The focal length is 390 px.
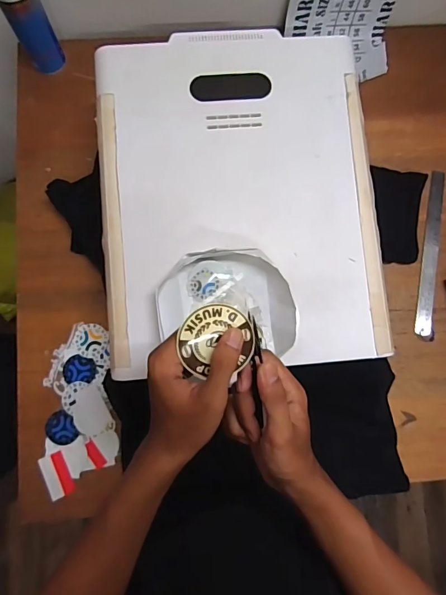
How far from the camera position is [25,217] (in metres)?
0.71

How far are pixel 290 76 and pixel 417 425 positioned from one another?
2.100ft

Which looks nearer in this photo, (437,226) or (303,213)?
(303,213)

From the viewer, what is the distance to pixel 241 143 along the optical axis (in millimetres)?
592

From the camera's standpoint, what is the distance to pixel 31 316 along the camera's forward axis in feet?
2.30

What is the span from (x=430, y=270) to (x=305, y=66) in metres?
0.43

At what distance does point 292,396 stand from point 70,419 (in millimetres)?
475

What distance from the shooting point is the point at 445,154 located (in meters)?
0.79

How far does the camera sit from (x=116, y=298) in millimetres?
558

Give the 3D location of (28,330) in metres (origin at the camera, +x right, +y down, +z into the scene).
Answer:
(-0.343, 0.058, 0.698)

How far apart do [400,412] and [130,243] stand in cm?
55.6

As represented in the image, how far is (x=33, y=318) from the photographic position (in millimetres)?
701

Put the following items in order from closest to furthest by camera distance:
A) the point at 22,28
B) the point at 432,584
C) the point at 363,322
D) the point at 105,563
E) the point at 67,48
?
the point at 105,563
the point at 363,322
the point at 22,28
the point at 67,48
the point at 432,584

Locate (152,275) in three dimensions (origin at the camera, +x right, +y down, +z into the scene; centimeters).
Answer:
(-10.0, -3.1, 56.2)

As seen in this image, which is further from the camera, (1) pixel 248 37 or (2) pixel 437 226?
(2) pixel 437 226

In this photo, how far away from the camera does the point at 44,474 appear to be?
0.66 meters

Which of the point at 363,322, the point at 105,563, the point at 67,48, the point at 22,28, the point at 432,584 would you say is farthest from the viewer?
the point at 432,584

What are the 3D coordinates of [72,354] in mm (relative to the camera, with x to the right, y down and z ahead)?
(-265, 101, 697)

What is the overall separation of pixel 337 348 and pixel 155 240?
0.30 m

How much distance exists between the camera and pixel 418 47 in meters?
0.80

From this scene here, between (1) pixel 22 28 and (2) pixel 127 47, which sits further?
(1) pixel 22 28

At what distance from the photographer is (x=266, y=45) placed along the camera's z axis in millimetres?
607

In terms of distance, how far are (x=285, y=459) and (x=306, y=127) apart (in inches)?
18.83
